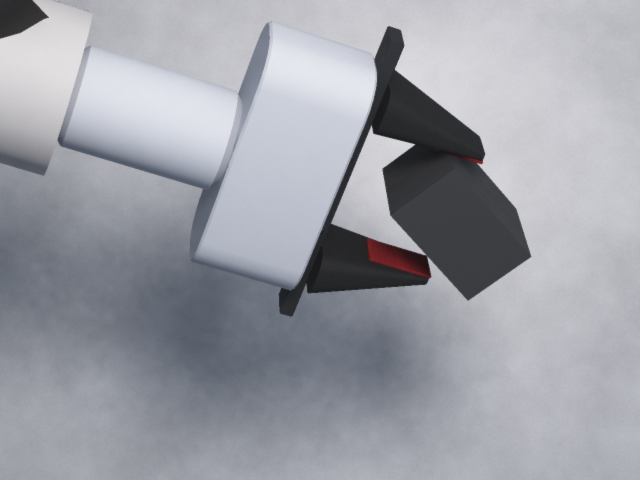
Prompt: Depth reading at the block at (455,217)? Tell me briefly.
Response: 0.664 metres, roughly.

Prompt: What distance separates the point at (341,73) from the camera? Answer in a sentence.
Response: The point at (341,73) sits about 0.638 metres away.

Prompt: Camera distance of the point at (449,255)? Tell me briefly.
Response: Depth: 0.672 metres.

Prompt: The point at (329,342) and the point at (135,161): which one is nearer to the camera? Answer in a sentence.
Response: I'd say the point at (135,161).

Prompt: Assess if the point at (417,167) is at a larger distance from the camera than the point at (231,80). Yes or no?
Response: No.

